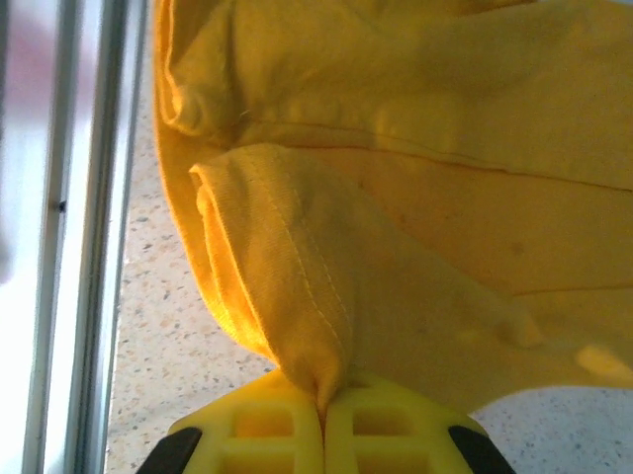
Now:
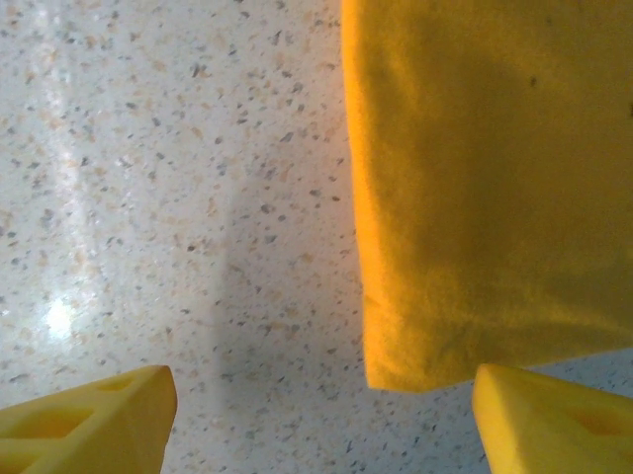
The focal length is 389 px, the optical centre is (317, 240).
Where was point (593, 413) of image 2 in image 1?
on the gripper
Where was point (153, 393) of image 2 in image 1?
on the gripper
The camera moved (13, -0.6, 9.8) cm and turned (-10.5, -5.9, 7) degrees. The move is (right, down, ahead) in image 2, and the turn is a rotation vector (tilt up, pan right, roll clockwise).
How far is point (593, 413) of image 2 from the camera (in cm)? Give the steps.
Same point in image 1: it moves with the camera, so can't triangulate
Depth ≈ 7.0 cm
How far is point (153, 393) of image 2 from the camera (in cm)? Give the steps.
Same point in image 1: it moves with the camera, so can't triangulate
Depth ≈ 8.3 cm
